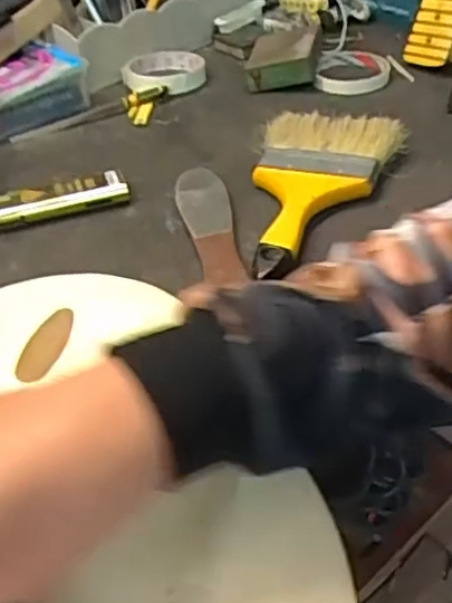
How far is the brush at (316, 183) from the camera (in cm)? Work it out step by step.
Edges: (281, 112), (281, 276)
Actual size across the line of sight ≈ 12.9 cm
Size in the image = 276 − 112 = 164 px
Focal length ≈ 690 px
Distance from the camera = focal length × actual size ÷ size in the image = 690 × 12.9 ÷ 164 = 54.3 cm
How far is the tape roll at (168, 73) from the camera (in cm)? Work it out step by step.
Edges: (120, 72), (206, 72)
Actual size across the line of sight ≈ 9.2 cm
Size in the image = 206 − 120 = 86 px
Distance from the camera = focal length × actual size ÷ size in the image = 690 × 9.2 ÷ 86 = 73.8 cm
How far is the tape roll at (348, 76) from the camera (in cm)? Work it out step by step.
Edges: (315, 72), (390, 74)
Actual size across the line of sight ≈ 8.0 cm
Size in the image = √((390 − 315)² + (74 − 72)²) = 75 px
Distance from the camera = focal length × actual size ÷ size in the image = 690 × 8.0 ÷ 75 = 73.6 cm
